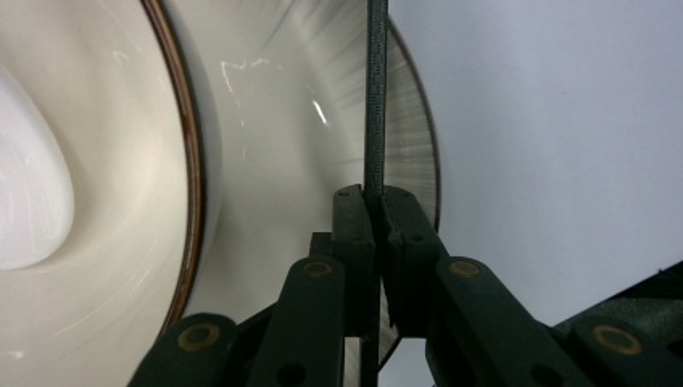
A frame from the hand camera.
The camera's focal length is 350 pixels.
**Question:** Can you measure point (633, 352) to the thin black chopstick at (376, 97)? No need to be exact. Answer 'can't see it' if you can't see it.
**Answer:** 68mm.

**Question:** What is the true 3D distance from point (298, 226) to point (569, 44)? No need to be exact.
**Answer:** 125mm.

